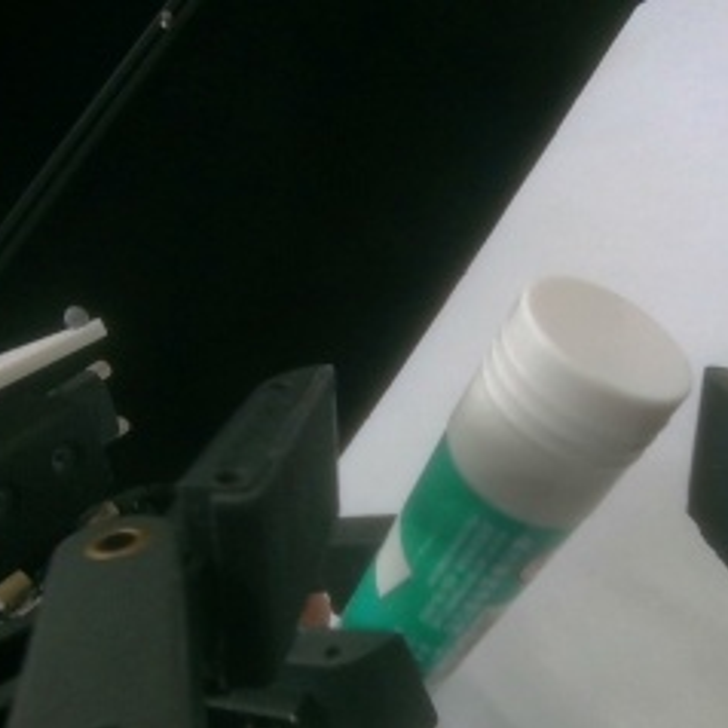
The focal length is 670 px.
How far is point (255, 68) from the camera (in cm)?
108.2
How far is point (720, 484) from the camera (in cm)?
9.9
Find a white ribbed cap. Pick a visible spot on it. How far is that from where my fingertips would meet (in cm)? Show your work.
Where the fingertips would meet: pixel (506, 418), depth ≈ 11.2 cm
White ribbed cap: pixel (579, 380), depth ≈ 8.7 cm
Ahead = object depth − fingertip depth = 8.7 − 11.2 = -2.5 cm
Right of the fingertips ≈ 0.8 cm
Down from the fingertips ≈ -0.7 cm
Distance = √(ahead² + right² + down²) = √((-2.5)² + 0.8² + (-0.7)²) = 2.7 cm
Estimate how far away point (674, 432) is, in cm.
23.2
